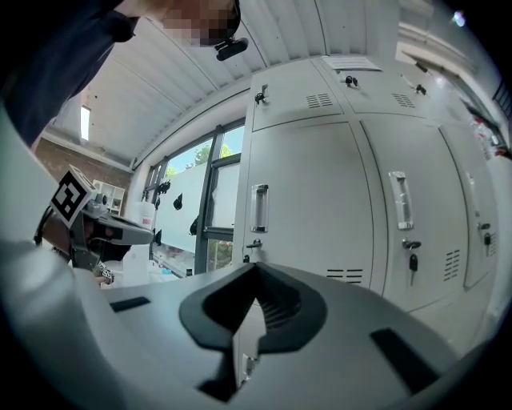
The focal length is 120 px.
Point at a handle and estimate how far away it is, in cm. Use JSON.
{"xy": [260, 191], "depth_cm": 27.3}
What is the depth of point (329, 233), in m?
0.194
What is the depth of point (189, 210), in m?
1.530
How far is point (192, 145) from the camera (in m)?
1.917
